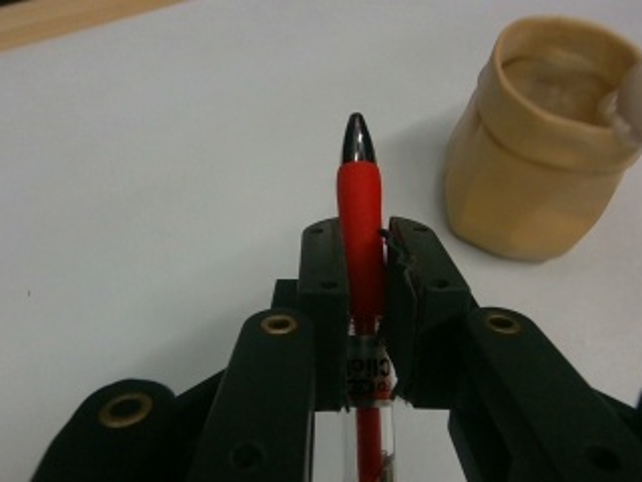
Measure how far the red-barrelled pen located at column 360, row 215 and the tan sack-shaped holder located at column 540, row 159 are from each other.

About 106 mm

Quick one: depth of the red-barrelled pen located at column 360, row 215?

About 93 mm

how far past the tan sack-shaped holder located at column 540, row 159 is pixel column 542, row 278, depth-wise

About 44 mm

